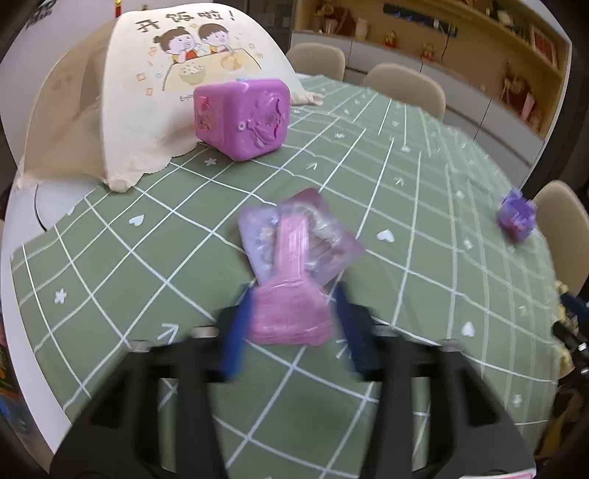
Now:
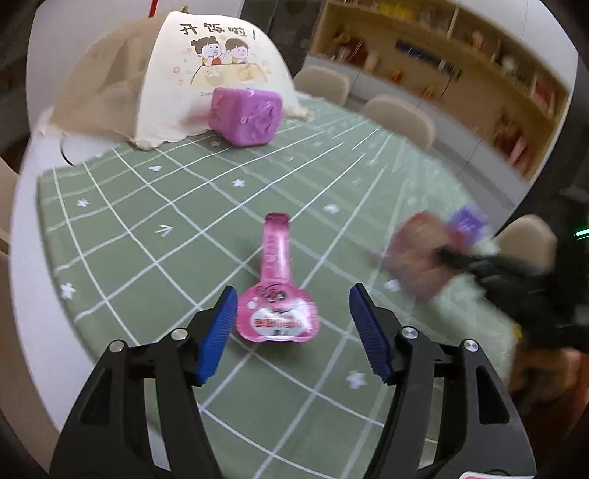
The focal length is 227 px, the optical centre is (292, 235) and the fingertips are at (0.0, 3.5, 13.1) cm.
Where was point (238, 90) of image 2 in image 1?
[226, 84]
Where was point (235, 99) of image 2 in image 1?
[224, 98]
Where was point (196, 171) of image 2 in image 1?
[191, 215]
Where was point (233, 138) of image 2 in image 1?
[233, 151]
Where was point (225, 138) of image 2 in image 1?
[222, 152]
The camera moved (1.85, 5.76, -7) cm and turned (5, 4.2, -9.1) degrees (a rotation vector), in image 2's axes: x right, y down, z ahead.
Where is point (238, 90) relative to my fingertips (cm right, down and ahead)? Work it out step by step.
Match in image 1: (226, 84)
Lens distortion: too large to triangulate
Depth ≈ 24.6 cm
Right of the camera ≈ -7.1 cm
Down from the camera ≈ -18.9 cm
From the fingertips = (right, down, depth) - fingertips = (-7.1, -18.9, 24.6) - (0.0, 3.5, 13.1) = (-7.1, -22.4, 11.5) cm
Would the fingertips close on that exact spot? no
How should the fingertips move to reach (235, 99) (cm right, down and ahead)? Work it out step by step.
Match in image 1: (224, 98)
Lens distortion: too large to triangulate
Depth ≈ 24.5 cm
Right of the camera ≈ -7.3 cm
Down from the camera ≈ -17.3 cm
From the fingertips = (right, down, depth) - fingertips = (-7.3, -17.3, 24.5) - (0.0, 3.5, 13.1) = (-7.3, -20.8, 11.4) cm
Would the fingertips close on that exact spot? no
